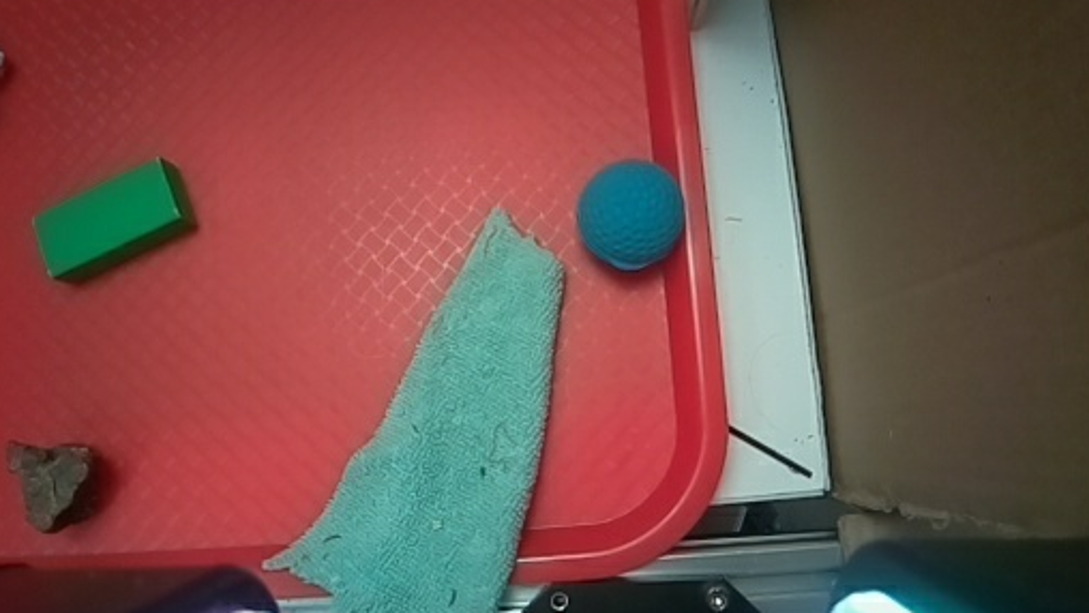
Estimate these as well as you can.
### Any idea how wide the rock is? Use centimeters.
2.6 centimetres

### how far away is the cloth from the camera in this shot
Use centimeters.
28.2 centimetres

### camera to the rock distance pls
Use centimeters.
27.3 centimetres

